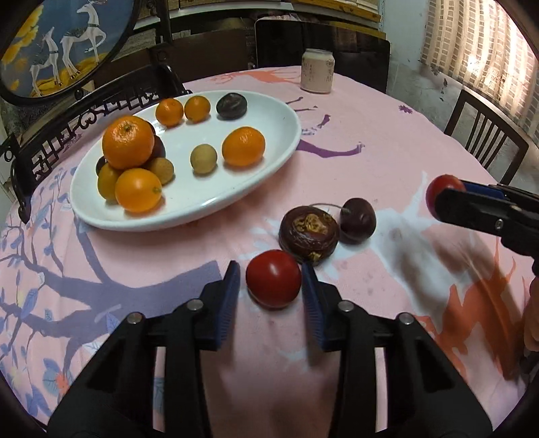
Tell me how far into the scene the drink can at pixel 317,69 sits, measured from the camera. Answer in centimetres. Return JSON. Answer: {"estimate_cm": 31.1}
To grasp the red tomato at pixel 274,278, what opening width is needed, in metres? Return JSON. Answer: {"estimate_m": 0.029}
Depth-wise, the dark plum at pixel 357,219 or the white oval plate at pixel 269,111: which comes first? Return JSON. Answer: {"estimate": "dark plum"}
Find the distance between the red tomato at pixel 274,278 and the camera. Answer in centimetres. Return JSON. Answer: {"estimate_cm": 10.1}
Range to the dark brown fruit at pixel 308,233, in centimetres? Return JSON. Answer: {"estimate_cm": 12.4}
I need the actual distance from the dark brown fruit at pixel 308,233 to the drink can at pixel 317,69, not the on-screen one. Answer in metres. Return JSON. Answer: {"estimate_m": 0.343}
